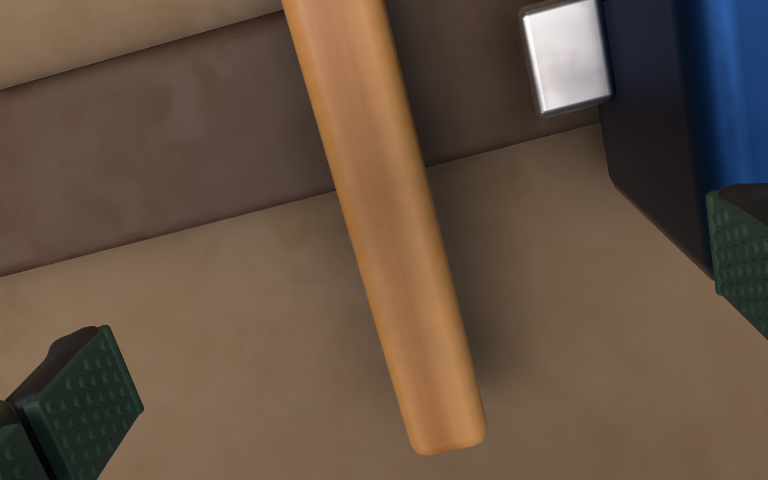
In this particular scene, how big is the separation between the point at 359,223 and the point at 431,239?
0.029 meters

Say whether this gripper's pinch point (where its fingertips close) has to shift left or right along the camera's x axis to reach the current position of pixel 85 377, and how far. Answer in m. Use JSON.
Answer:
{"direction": "left", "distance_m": 0.070}

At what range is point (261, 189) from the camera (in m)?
0.319

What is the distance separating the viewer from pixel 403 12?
0.293 meters

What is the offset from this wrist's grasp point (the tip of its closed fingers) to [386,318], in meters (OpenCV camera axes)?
(-0.004, 0.017, 0.131)

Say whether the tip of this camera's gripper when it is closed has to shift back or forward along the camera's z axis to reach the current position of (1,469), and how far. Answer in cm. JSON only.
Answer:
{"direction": "back", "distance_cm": 4.1}

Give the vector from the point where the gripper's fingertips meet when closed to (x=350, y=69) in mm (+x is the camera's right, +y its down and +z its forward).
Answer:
(-17, -78, 96)

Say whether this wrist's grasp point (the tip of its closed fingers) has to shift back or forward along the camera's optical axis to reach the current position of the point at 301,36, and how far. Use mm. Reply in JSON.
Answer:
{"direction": "forward", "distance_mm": 93}

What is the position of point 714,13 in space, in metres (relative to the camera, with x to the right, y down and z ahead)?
(0.082, -0.056, 0.180)

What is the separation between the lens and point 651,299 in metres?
0.359

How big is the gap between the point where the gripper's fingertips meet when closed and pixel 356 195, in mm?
118

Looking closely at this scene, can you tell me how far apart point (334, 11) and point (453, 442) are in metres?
0.187

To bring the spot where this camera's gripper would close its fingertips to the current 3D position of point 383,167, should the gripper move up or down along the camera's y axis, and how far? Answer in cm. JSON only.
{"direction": "up", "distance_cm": 4.3}

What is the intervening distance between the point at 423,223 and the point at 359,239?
2.6cm

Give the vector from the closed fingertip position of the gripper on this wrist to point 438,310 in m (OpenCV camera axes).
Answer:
(0.017, 0.013, 0.129)

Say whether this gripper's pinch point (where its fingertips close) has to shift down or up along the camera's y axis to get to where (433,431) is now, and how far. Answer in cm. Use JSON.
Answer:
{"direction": "down", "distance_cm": 6.8}

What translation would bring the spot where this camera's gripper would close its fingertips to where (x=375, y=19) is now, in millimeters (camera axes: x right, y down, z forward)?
(-8, -94, 91)

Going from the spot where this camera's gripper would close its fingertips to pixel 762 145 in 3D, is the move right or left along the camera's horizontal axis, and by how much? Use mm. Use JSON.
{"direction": "right", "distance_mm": 94}

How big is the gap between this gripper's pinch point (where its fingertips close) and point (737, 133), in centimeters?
9.9

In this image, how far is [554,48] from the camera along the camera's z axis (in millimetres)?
252
